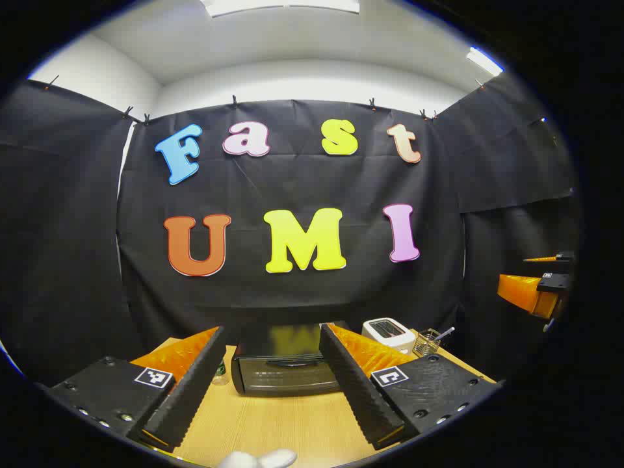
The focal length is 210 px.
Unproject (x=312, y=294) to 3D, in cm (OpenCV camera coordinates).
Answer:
(0.7, 27.6, 80.4)

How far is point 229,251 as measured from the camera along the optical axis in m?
0.777

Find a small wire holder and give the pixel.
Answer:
(428, 341)

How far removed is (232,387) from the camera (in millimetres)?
400

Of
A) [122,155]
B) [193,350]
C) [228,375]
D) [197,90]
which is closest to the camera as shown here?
[193,350]

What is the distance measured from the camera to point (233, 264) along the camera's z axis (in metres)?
0.772

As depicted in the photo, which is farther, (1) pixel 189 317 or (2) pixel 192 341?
(1) pixel 189 317

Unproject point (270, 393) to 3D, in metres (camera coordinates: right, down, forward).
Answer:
(-0.079, 0.461, 0.370)

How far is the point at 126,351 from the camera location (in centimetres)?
50.4

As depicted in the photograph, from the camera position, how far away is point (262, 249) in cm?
80.1

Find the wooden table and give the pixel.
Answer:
[277, 422]

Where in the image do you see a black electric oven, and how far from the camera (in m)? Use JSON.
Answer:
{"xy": [284, 370], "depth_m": 0.379}

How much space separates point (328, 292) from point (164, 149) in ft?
3.619

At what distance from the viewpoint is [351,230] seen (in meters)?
0.872

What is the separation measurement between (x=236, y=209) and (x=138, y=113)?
3.438 ft

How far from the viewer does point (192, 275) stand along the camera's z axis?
2.409ft

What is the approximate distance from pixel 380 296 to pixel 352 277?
0.173m

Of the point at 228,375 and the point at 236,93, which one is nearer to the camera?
the point at 228,375

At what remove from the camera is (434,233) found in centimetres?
87.6

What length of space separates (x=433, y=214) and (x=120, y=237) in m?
1.497
